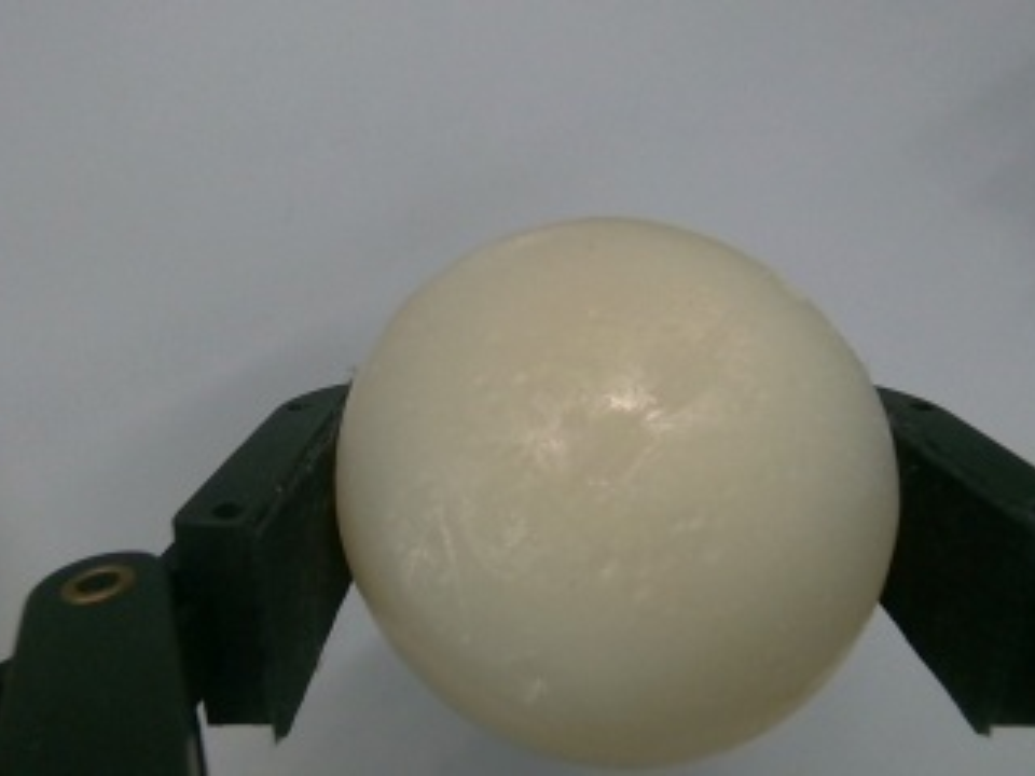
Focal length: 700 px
1. How much jaw opening does the cream ball require? A rough figure will do. Tell me briefly.
About 61 mm.
2. Can you tell how far the cream ball is from the camera? A rough figure will do. Tell me briefly.
Estimated at 70 mm.
